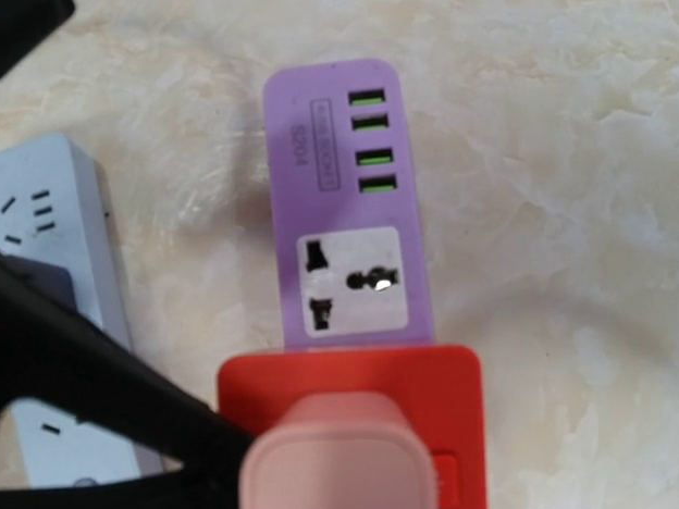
(1) how far between the grey-blue power strip at (85,241) and the red cube socket at (457,395)
(Unit: cm)
Solution: 14.0 cm
(2) Which would the camera see as farther away: the red cube socket at (457,395) or the grey-blue power strip at (85,241)?
Solution: the grey-blue power strip
(3) So how far away from us is the pink plug at (337,464) in this picture in cm?
Solution: 7.4 cm
(4) Give an estimate of the distance between the pink plug at (337,464) and the flat purple socket at (343,209). (Unit: cm)
Solution: 11.7 cm
(5) What's the range from the camera to the flat purple socket at (343,209) in cm?
Solution: 18.2 cm
